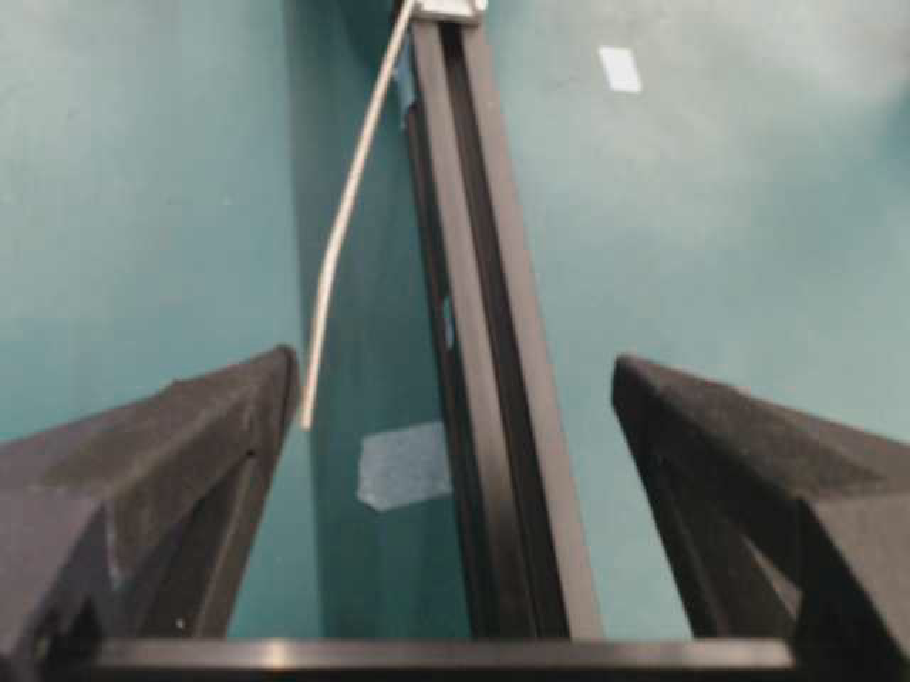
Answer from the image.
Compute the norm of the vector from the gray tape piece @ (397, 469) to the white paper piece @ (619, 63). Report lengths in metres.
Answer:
0.159
